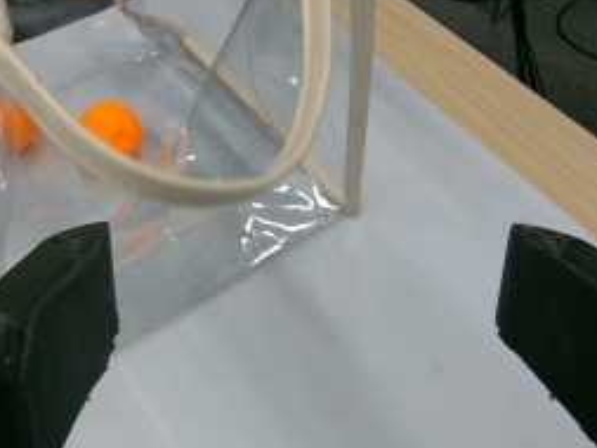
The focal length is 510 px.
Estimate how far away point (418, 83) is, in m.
0.418
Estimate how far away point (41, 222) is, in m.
0.321
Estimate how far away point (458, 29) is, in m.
1.376
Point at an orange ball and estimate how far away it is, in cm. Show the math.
Position in the image: (109, 119)
Opposite edges: (90, 106), (140, 139)
Span in pixels = √((140 - 90)² + (139 - 106)²) = 60 px
Physical span ≈ 3.7 cm
Distance = focal length × physical span / span in pixels = 510 × 3.7 / 60 = 31.4 cm
